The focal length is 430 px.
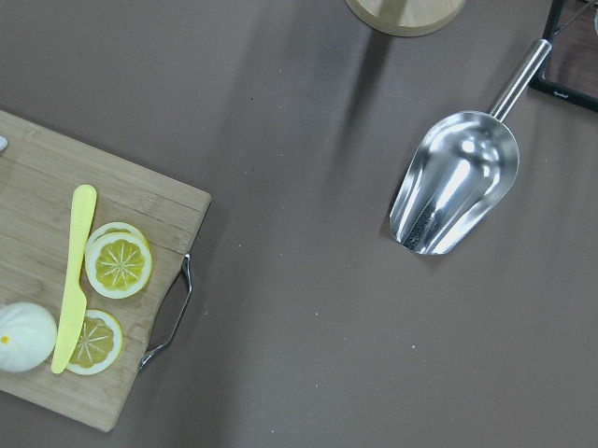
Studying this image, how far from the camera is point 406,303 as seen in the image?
1.447 feet

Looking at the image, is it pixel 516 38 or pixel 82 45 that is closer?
pixel 82 45

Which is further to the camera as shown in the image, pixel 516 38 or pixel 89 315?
pixel 516 38

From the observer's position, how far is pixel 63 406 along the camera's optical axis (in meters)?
0.39

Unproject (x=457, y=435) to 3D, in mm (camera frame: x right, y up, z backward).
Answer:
(156, -212, -428)

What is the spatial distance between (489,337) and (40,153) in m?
0.48

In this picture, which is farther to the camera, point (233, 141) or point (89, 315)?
point (233, 141)

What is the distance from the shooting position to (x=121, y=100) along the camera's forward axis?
448mm

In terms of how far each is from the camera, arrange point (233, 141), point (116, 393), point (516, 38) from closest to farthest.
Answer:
point (116, 393)
point (233, 141)
point (516, 38)

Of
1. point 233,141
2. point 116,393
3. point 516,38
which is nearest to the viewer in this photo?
point 116,393

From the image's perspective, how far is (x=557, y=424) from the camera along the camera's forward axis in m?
0.43

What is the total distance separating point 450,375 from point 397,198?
0.613 ft

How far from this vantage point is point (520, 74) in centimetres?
42.0

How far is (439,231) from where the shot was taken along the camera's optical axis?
1.424ft

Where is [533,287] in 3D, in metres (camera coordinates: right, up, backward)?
(0.244, -0.067, -0.450)

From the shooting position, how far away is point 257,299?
432 mm

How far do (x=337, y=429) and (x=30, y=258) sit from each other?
337 mm

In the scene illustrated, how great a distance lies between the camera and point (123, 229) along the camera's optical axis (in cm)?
40.6

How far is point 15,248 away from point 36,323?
0.08 m

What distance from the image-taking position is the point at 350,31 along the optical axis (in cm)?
47.2

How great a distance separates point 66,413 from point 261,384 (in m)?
0.18

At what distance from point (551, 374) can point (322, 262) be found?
0.26 meters

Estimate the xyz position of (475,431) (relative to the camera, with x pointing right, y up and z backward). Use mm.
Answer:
(174, -209, -430)
